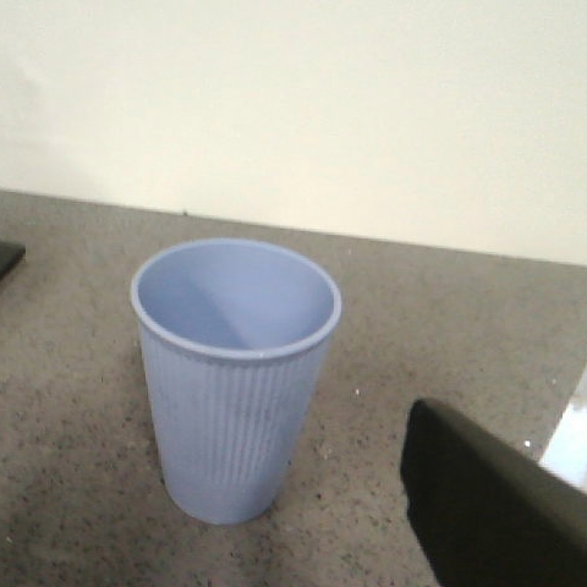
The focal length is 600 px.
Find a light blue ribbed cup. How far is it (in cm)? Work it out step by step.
Position in the image: (239, 314)
Edge pixels: (225, 239), (272, 500)
Size in the image = √((272 − 225)² + (500 − 239)²) = 265 px
Real size ≈ 11.8 cm
Distance = focal length × real size ÷ size in the image = 600 × 11.8 ÷ 265 = 26.7 cm
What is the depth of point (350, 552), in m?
0.259
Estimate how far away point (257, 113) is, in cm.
46.7
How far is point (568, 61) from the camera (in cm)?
40.3
